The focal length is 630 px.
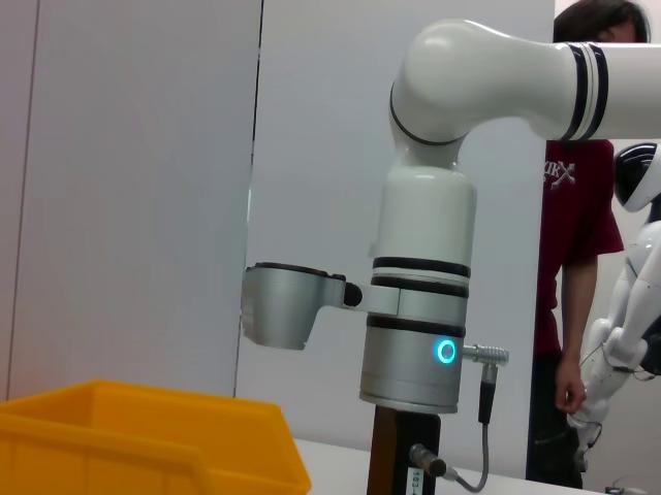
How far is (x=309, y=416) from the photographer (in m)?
0.881

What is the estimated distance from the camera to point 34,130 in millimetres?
552

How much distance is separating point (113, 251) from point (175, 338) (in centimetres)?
16.6

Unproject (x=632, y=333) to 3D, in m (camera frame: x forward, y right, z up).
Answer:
(1.789, 0.869, -0.236)

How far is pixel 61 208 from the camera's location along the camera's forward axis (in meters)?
0.588

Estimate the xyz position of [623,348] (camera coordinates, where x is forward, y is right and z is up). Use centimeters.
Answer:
(179.4, 84.5, -27.7)

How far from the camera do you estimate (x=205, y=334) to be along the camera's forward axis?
2.781 ft

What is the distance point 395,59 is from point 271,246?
31.5 cm

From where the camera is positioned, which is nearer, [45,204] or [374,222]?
[45,204]

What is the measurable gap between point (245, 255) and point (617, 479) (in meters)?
1.961

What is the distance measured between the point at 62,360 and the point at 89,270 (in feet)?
0.295

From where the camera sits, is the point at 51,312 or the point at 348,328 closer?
the point at 51,312

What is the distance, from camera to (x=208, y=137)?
81.6cm

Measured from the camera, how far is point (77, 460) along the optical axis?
435 millimetres

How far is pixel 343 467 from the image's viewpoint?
2.486 feet

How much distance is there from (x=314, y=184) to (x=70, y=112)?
37.7 cm

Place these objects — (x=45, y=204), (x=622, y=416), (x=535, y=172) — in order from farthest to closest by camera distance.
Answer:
1. (x=622, y=416)
2. (x=535, y=172)
3. (x=45, y=204)

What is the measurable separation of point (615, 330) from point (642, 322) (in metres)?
0.081

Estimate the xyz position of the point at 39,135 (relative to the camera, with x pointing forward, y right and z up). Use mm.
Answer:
(558, -249, 101)

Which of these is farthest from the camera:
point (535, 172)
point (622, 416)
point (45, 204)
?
point (622, 416)

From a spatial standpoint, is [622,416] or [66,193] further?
[622,416]

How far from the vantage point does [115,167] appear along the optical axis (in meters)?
0.653

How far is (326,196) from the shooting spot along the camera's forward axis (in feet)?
2.912
